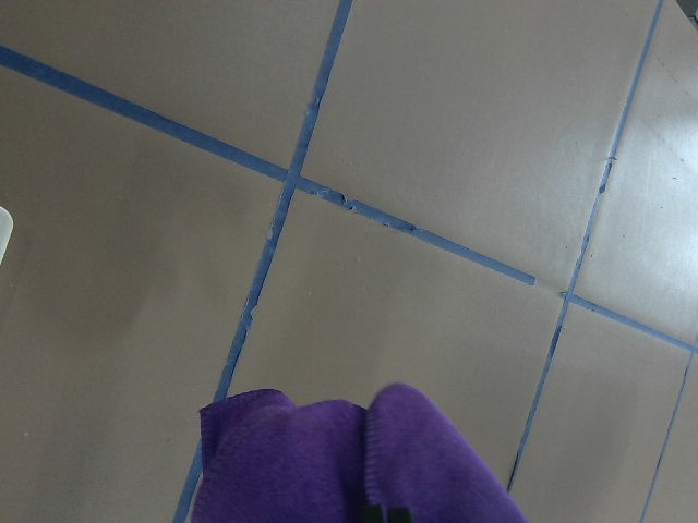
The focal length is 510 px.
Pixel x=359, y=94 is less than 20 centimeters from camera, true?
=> no
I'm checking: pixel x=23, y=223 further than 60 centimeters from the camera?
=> no
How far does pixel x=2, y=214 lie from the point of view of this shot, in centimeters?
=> 28.1 centimeters
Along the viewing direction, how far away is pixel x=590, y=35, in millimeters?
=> 556 millimeters
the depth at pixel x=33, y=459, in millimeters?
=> 311 millimeters
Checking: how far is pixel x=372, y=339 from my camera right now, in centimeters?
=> 44.9 centimeters
